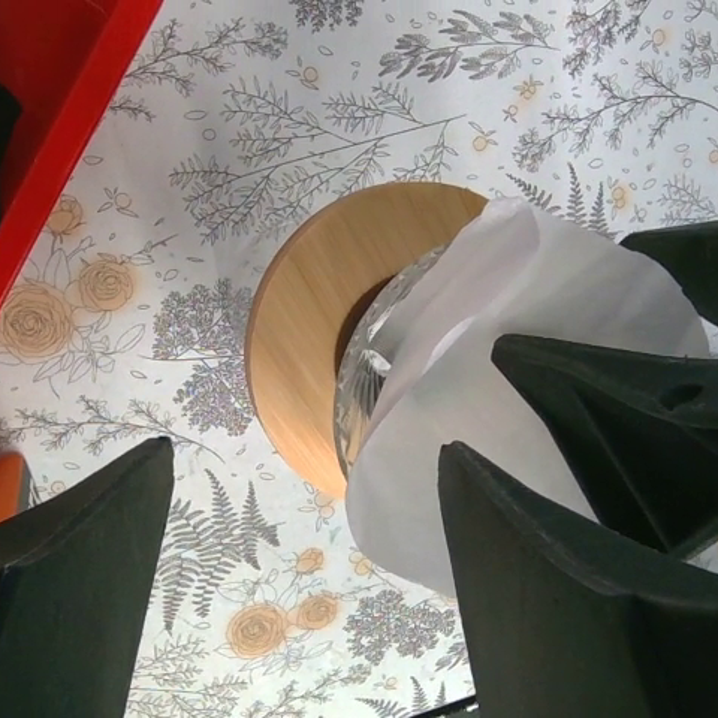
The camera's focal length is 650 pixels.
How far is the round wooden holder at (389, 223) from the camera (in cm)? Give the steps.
Real span ≈ 9.9 cm
Edges: (274, 445), (402, 182)
Span in pixels = √((402 − 274)² + (445 − 182)²) = 292 px
Depth = focal length × real span / span in pixels = 650 × 9.9 / 292 = 22.0 cm
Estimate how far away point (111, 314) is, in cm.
33.6
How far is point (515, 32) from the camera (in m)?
0.36
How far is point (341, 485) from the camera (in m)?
0.24
